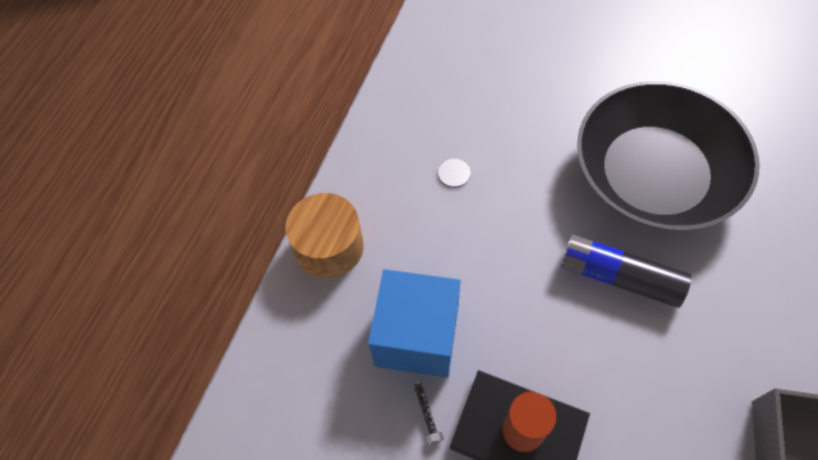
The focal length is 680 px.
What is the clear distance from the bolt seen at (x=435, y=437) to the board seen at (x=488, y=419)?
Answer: ~0.004 m
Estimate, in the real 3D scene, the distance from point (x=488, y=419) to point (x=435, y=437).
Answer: ~0.030 m
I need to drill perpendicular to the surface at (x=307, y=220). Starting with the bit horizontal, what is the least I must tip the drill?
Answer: ~90°
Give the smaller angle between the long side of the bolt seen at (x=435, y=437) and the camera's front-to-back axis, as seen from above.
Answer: ~14°
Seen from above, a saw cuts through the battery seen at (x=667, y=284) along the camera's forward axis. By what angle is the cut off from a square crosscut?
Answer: ~22°
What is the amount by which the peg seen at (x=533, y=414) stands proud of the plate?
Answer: ~0.039 m
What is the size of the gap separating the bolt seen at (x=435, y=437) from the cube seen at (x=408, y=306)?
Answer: ~0.006 m
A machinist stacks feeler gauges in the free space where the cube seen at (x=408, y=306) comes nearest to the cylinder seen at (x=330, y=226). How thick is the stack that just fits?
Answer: ~0.029 m
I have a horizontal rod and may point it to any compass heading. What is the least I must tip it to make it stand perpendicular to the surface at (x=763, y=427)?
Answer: ~0°
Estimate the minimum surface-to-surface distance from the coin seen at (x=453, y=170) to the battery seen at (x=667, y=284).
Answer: ~0.076 m
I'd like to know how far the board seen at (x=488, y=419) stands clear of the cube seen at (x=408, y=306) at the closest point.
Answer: ~0.014 m
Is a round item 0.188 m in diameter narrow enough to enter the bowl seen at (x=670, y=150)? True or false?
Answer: false
